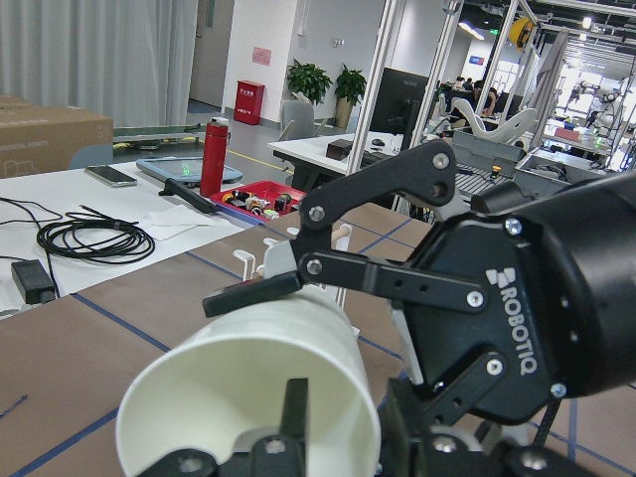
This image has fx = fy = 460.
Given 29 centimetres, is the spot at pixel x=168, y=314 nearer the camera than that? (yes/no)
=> no
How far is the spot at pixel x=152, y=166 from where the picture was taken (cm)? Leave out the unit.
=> 147.2
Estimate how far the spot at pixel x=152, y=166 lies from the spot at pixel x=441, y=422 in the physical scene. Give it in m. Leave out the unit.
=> 1.460
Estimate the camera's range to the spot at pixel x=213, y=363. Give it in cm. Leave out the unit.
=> 20.7
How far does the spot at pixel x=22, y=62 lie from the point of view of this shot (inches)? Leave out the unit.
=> 127.3
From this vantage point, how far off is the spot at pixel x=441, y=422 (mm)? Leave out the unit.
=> 167
